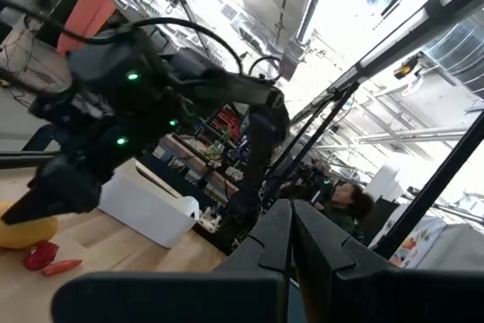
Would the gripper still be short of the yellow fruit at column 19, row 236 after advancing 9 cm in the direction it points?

Yes.

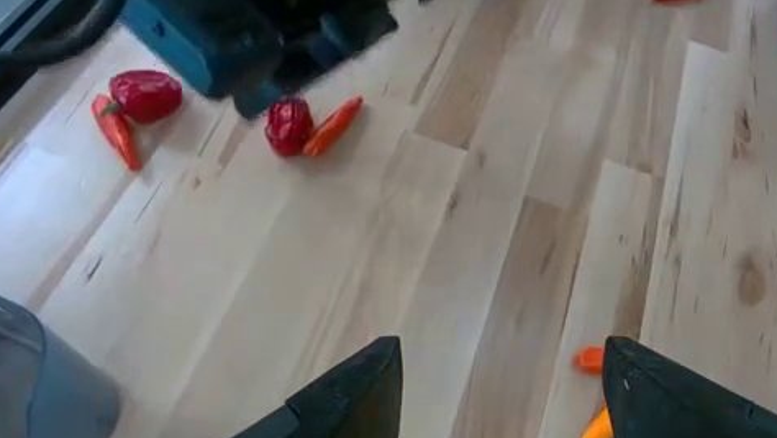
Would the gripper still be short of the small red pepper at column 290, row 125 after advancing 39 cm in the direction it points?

No.

